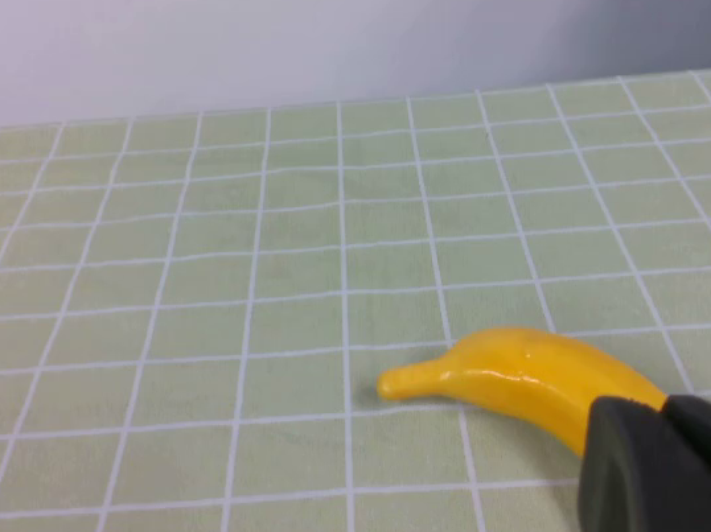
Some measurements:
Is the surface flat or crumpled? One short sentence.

It is lying flat.

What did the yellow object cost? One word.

Unknown

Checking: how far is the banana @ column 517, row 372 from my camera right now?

12.5 inches.

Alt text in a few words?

Banana on a green checked surface

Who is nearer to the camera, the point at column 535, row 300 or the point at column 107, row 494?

The point at column 107, row 494.

